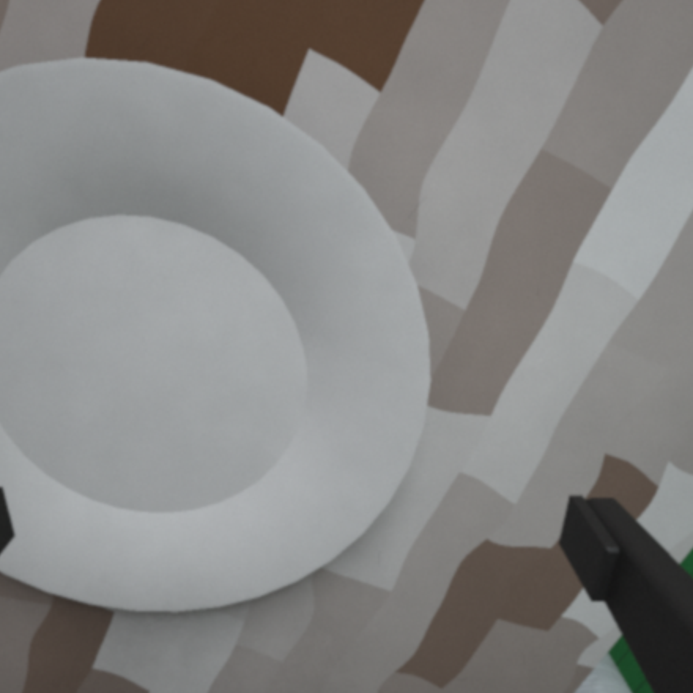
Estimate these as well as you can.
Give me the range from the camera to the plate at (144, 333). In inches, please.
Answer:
Roughly 8.6 inches
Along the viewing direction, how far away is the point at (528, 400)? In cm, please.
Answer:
Roughly 24.6 centimetres
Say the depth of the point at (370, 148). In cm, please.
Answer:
Roughly 20.5 centimetres
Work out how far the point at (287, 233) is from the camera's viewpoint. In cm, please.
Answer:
Roughly 20.3 centimetres
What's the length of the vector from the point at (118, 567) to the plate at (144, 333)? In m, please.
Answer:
Roughly 0.117 metres
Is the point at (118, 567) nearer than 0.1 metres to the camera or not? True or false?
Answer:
False
